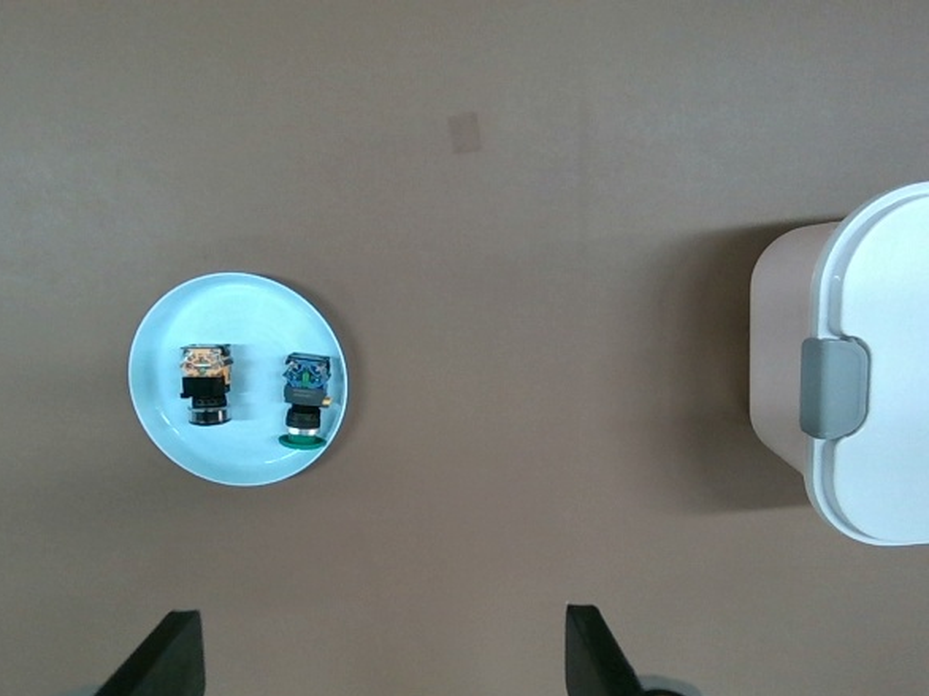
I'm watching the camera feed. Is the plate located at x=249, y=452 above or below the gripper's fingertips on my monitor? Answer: Above.
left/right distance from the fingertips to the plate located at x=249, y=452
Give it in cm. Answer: Left: 14.8 cm.
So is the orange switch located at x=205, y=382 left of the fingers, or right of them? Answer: Left.
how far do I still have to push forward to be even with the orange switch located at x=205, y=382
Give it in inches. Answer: Approximately 13.5 in.
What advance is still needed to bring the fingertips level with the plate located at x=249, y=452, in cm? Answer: Approximately 38.1 cm.
